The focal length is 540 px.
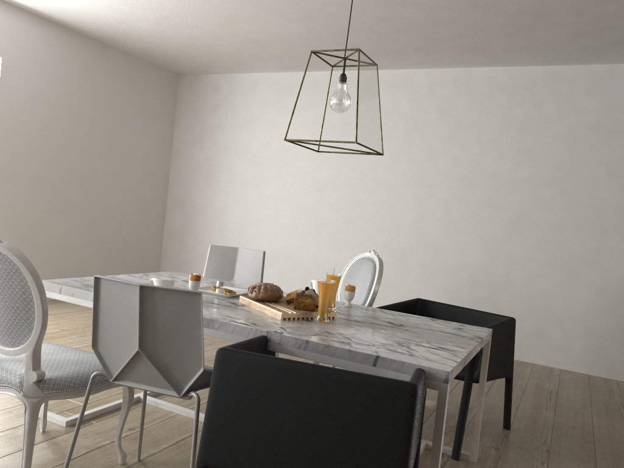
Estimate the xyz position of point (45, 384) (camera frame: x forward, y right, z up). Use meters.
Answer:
(1.73, -0.86, -0.48)

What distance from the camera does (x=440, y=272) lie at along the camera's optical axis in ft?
15.3

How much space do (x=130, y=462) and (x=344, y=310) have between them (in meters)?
1.05

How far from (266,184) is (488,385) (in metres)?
2.91

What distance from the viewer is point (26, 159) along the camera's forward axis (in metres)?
4.46

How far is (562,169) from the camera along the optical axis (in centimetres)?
425

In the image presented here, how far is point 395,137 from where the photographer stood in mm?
4859

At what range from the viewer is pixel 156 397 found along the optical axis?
270 cm

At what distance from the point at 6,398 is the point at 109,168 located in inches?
123

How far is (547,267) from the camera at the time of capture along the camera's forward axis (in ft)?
14.1

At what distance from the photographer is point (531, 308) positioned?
4334 millimetres

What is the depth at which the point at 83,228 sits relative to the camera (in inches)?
199

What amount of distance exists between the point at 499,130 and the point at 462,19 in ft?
3.97

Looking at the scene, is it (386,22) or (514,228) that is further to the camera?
(514,228)

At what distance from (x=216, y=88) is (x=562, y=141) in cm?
343

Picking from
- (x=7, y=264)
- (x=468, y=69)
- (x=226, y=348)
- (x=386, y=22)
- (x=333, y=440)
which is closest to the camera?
(x=333, y=440)

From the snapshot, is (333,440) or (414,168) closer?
(333,440)

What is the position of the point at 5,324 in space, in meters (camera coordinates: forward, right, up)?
(1.74, -0.99, -0.29)

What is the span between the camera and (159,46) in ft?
16.1

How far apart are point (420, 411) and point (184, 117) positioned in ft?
16.6

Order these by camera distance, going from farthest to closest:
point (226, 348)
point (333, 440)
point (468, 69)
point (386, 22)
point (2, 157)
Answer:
point (468, 69) > point (2, 157) > point (386, 22) > point (226, 348) > point (333, 440)

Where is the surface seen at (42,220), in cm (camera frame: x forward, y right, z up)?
(465, -232, 12)

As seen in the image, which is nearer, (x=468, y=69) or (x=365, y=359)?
(x=365, y=359)
